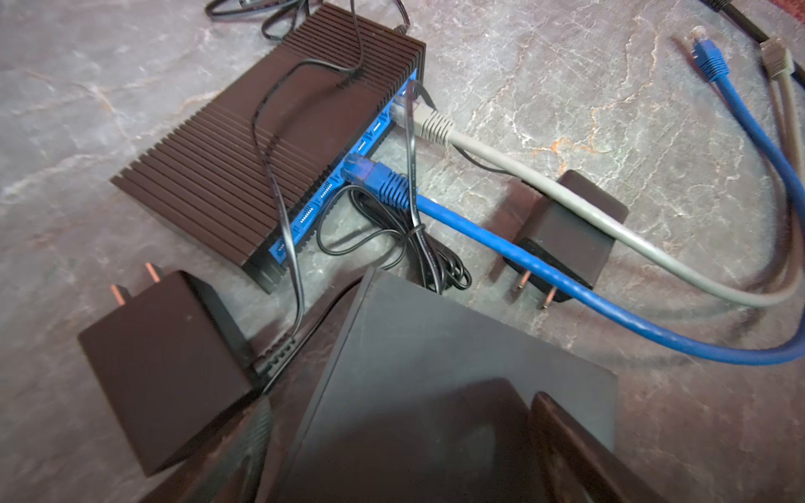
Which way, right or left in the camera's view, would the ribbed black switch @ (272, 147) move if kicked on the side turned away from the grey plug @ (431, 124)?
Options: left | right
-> right
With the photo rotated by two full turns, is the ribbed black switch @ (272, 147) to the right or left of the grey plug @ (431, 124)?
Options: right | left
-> left
